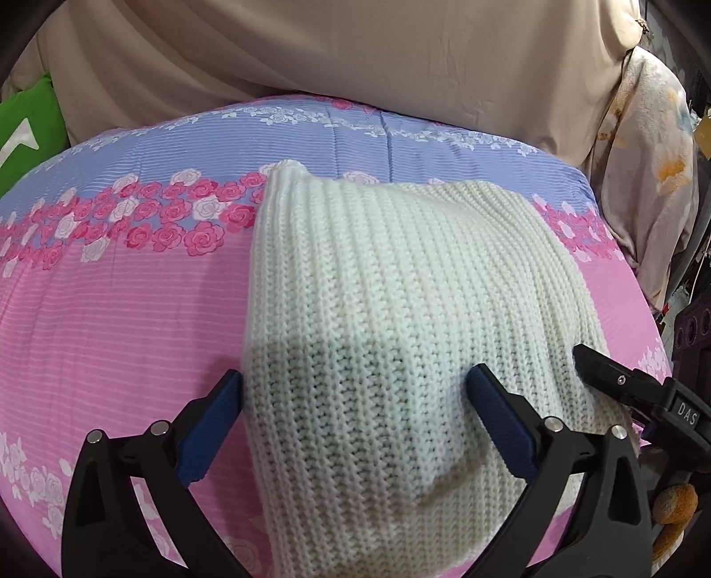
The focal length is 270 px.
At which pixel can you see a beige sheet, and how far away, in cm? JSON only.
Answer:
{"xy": [311, 67], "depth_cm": 32.0}

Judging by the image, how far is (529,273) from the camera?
0.137m

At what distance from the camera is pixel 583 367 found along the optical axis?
10.5 centimetres

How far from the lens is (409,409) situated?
0.093 metres

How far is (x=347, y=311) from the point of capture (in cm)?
10.6

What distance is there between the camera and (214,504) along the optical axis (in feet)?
0.300

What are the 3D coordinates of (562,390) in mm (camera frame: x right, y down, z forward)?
(108, 52, 105)

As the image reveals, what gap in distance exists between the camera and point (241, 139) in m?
0.273

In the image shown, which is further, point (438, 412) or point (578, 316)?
point (578, 316)

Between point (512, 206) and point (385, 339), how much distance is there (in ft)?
0.519

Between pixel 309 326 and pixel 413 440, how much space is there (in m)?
0.059

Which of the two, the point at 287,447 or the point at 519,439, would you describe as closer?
the point at 519,439

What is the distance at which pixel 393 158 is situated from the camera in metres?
0.307

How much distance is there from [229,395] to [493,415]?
0.324 ft

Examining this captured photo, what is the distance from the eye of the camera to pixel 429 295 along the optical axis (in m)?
0.116

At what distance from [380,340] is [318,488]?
63 mm

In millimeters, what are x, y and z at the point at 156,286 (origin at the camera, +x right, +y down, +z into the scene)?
(-142, -3, 157)

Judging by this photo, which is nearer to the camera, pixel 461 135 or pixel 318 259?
pixel 318 259

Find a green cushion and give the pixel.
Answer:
(27, 134)

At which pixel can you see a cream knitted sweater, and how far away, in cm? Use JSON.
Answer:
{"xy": [400, 311], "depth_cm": 10.9}
